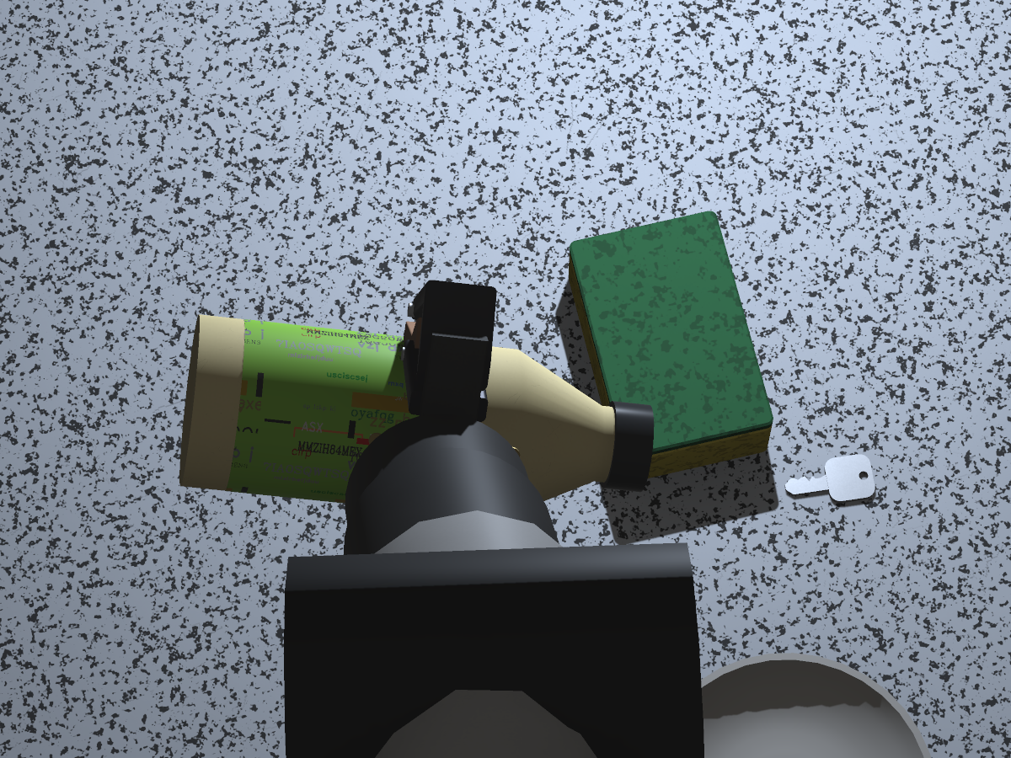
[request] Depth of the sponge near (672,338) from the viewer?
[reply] ~1.52 metres
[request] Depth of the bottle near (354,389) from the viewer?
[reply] ~1.16 metres
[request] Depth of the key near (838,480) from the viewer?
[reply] ~1.54 metres
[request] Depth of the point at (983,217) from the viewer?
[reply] ~1.58 metres
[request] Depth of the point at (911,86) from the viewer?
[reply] ~1.61 metres
